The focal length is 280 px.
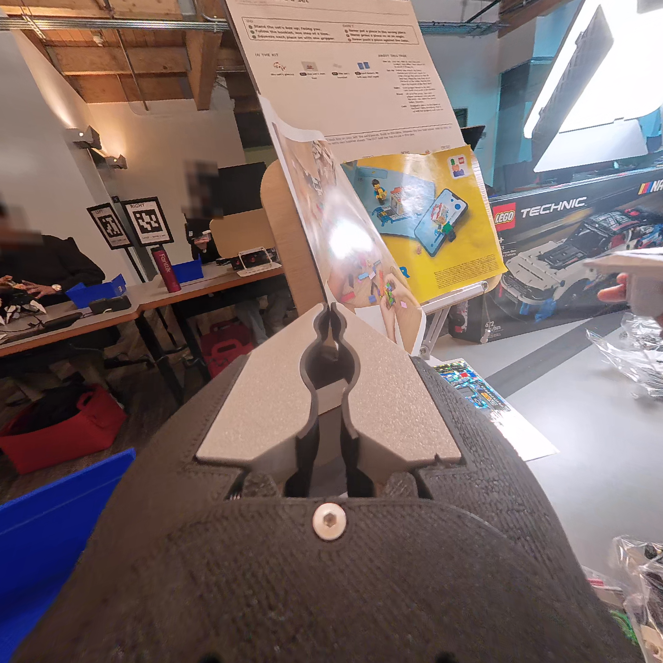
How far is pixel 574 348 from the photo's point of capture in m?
0.497

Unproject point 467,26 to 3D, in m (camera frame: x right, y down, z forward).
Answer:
(2.070, -4.635, 4.226)

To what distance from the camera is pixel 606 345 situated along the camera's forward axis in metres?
0.413

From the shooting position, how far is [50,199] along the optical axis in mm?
3119

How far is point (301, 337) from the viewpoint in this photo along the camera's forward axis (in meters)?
0.105

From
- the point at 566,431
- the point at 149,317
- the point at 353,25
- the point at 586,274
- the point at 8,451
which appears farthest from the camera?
the point at 149,317

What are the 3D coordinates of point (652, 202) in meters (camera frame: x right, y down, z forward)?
(0.569, -0.228, 0.493)

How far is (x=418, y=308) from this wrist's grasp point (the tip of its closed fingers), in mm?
110

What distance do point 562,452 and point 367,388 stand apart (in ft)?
1.244

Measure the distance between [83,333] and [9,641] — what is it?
1270mm

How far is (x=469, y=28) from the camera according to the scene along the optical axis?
4.303 m

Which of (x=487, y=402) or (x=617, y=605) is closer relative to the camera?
(x=617, y=605)

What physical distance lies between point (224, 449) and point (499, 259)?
46.6cm

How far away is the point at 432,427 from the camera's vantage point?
72 mm

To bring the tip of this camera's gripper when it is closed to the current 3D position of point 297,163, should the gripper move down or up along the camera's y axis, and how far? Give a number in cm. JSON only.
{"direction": "up", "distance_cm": 8.8}

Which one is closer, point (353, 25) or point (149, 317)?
point (353, 25)

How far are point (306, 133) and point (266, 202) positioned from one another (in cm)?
15.3

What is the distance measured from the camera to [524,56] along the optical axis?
14.923 ft

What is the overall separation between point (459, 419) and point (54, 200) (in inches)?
183.05

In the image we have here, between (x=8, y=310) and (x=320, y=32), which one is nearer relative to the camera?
(x=320, y=32)

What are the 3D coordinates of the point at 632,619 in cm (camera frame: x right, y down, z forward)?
(21.6, 20.7, 20.0)

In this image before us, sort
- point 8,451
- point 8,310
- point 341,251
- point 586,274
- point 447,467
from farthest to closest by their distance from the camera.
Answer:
point 8,310, point 8,451, point 586,274, point 341,251, point 447,467

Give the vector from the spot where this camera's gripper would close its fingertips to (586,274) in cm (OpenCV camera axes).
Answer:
(48.4, -9.4, 37.6)

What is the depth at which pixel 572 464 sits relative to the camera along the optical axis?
12.35 inches

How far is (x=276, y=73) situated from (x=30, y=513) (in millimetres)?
548

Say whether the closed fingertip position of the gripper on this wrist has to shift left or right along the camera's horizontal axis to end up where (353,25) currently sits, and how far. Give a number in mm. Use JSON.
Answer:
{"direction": "right", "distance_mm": 30}

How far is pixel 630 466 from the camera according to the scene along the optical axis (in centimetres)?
30.1
